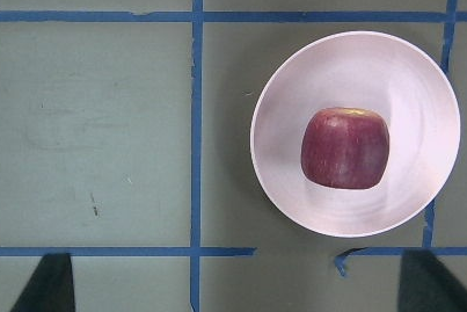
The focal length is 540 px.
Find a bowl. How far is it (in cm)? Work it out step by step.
Location: (373, 71)
Endpoints: (280, 209), (430, 58)
Apparent span = √((430 − 280)² + (209 − 58)²) = 213 px
Real span ≈ 19.3 cm
Distance from the camera = focal length × real span / apparent span = 540 × 19.3 / 213 = 48.9 cm
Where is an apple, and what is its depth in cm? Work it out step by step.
Location: (344, 152)
Endpoints: (301, 147), (388, 147)
Apparent span = 388 − 301 = 87 px
Real span ≈ 7.3 cm
Distance from the camera = focal length × real span / apparent span = 540 × 7.3 / 87 = 45.3 cm
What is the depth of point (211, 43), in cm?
50.7
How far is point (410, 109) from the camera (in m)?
0.514
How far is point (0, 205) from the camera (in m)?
0.539
